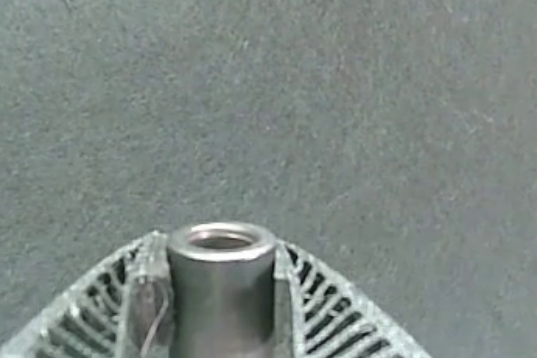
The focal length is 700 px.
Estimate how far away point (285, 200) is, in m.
0.244
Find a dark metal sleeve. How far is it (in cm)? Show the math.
Pixel: (223, 330)
Edge pixels: (171, 336), (273, 336)
Apparent size = 273 - 171 = 102 px
Actual size ~ 1.8 cm
Distance = focal length * actual size / apparent size = 700 * 1.8 / 102 = 12.4 cm
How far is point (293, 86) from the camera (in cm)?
26.7
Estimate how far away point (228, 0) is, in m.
0.267
